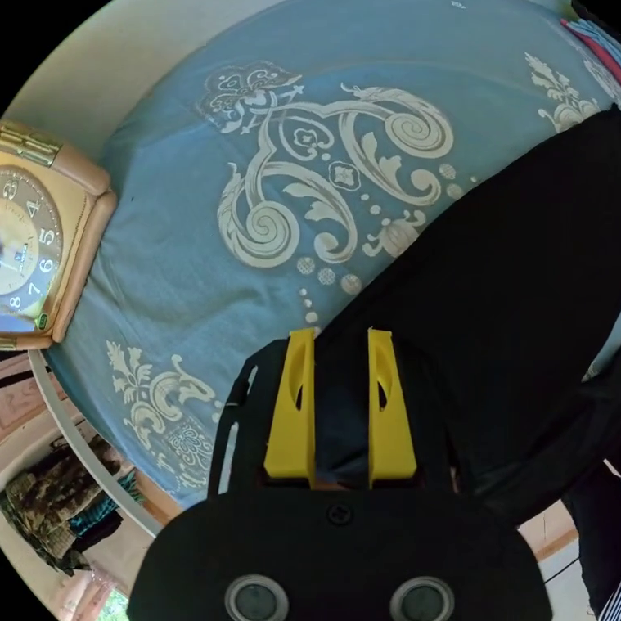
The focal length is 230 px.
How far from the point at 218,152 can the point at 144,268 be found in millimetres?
190

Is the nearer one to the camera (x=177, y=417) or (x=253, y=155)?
(x=253, y=155)

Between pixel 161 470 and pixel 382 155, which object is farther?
pixel 161 470

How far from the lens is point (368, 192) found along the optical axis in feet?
0.741

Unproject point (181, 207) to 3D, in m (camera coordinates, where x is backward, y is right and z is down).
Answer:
(-0.267, -0.173, -0.139)

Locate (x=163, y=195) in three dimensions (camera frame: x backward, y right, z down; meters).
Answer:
(-0.269, -0.210, -0.166)

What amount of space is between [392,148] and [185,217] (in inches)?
10.26

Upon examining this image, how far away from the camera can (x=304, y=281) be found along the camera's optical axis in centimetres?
25.8

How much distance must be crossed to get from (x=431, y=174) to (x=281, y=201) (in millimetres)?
169

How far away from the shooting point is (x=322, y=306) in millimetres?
261

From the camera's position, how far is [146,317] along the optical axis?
30.8 cm

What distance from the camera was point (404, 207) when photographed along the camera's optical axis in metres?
0.222

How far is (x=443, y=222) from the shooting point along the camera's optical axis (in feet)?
0.705

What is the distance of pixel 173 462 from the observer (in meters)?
0.364

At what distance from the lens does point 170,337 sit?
30.5 centimetres

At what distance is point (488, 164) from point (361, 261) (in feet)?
0.671

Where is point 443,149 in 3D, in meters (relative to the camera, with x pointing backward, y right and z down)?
(-0.198, 0.140, -0.191)

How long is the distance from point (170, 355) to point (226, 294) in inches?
5.56

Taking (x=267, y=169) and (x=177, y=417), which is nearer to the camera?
(x=267, y=169)

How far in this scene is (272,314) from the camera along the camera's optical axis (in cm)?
27.2

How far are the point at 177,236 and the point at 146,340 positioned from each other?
17.0 cm
